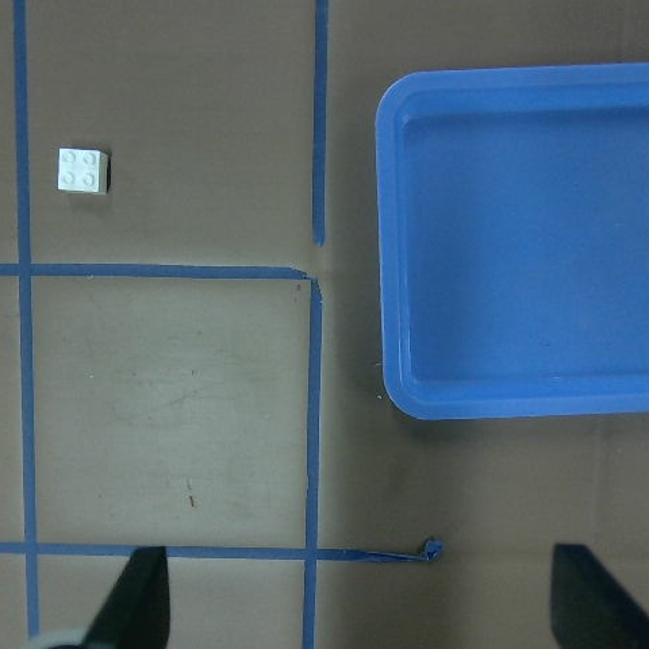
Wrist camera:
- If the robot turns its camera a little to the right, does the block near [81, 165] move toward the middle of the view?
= no
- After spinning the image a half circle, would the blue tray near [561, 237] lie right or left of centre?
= left
